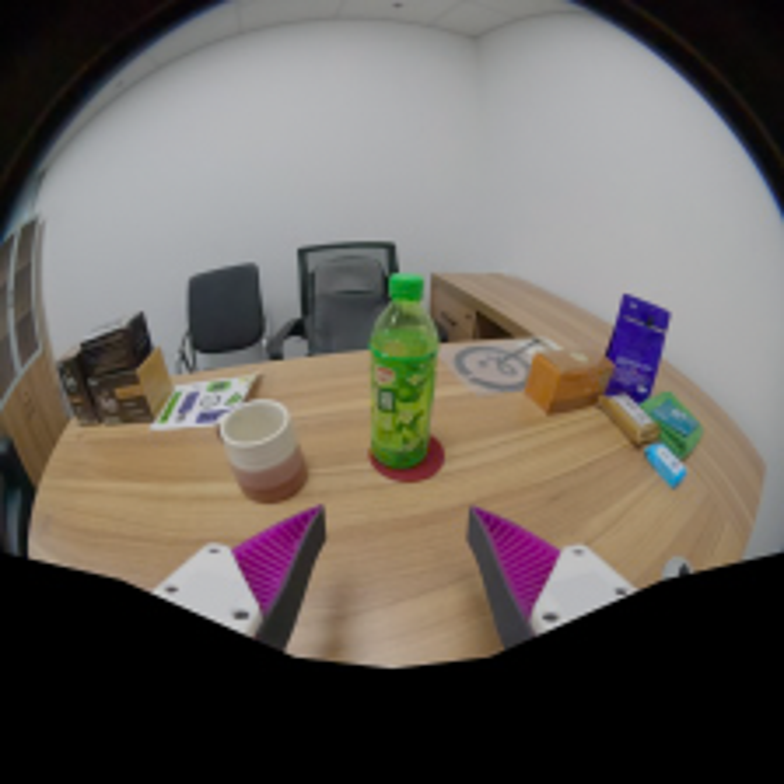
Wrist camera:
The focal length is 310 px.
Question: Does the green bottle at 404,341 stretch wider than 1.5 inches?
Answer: Yes.

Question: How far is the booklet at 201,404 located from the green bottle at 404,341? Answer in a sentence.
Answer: The Euclidean distance from the booklet at 201,404 to the green bottle at 404,341 measures 14.7 inches.

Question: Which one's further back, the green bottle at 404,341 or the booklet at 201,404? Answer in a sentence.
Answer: For the green bottle at 404,341 versus the booklet at 201,404, the deeper object is the booklet.

